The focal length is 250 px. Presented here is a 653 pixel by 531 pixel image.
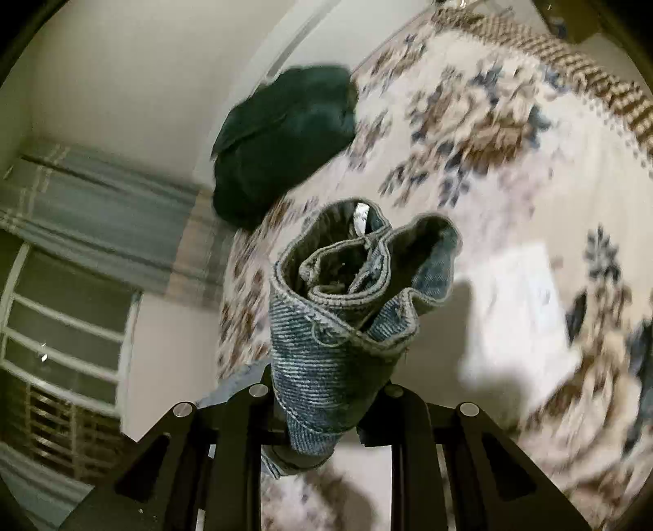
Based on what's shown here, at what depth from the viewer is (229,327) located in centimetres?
114.3

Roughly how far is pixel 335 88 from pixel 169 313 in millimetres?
1527

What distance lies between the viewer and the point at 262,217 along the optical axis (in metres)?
1.100

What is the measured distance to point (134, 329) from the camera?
119.4 centimetres

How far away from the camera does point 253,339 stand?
883 mm

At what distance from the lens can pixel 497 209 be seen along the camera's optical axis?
30.5 centimetres

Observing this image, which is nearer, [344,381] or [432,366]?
[344,381]

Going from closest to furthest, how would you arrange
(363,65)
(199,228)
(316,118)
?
(316,118)
(363,65)
(199,228)

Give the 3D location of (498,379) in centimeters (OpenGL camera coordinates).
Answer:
(22.1, -13.1, -24.2)

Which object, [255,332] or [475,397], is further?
[255,332]

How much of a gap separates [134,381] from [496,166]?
69.30 inches

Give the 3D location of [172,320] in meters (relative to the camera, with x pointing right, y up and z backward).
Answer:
(-0.965, -0.275, -1.367)

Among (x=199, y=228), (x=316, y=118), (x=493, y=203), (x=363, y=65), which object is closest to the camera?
(x=493, y=203)

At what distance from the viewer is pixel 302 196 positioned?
87.0cm

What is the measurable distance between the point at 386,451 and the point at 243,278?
98.7 centimetres

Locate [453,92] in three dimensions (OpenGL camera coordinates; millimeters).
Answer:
(302, 433, -411)

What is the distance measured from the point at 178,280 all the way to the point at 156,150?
37.82 inches

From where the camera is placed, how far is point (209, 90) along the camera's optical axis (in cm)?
103.3

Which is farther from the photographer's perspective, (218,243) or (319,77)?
(218,243)

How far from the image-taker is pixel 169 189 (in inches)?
60.73

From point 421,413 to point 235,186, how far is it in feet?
3.546

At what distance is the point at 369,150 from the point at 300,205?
334mm

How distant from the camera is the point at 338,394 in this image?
2.45 inches
